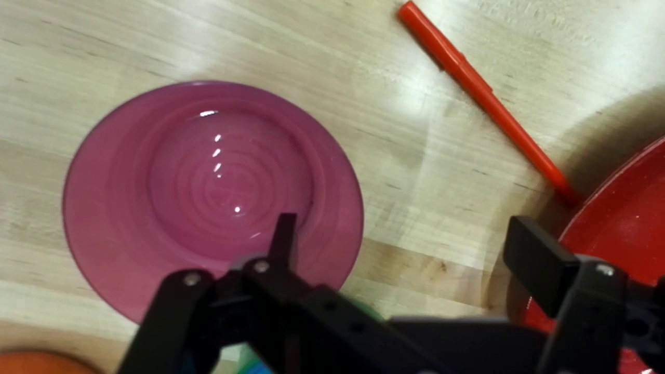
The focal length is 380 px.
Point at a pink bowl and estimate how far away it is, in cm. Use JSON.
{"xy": [223, 176], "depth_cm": 19.4}
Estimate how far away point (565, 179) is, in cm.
21.5
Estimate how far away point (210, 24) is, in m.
0.173
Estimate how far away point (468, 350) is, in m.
0.085
